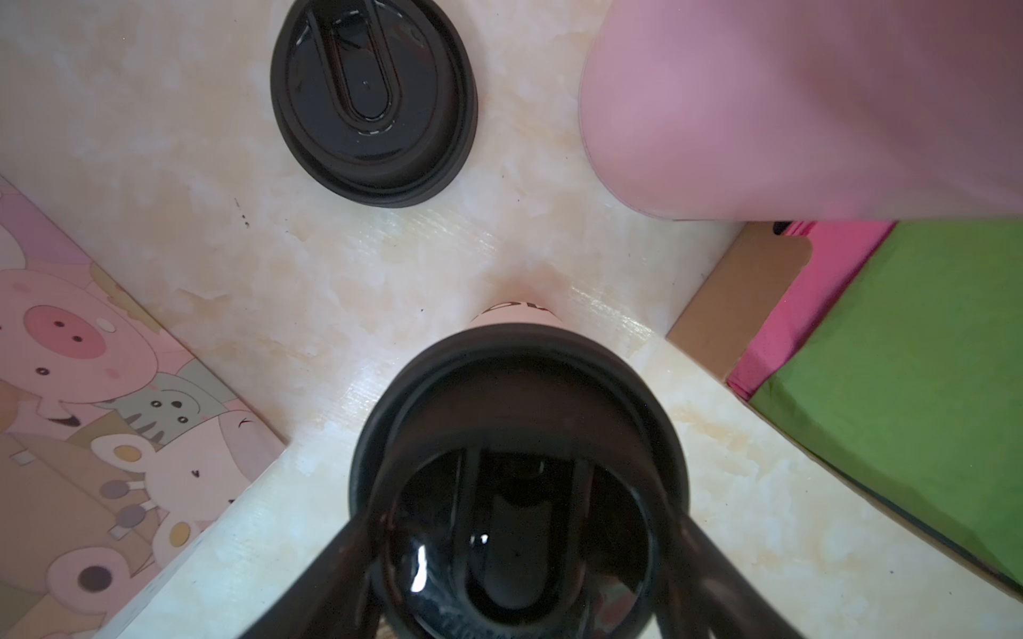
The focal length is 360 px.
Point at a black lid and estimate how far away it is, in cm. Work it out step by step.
Position in the image: (371, 74)
Opposite edges: (273, 103), (476, 103)
Size in pixels = 476 - 273 = 203 px
Real size ≈ 8.5 cm
Distance = focal length · real size / size in pixels = 360 · 8.5 / 203 = 15.1 cm
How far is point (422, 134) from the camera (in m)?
0.15
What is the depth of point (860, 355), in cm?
15.7
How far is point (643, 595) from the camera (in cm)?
8.2
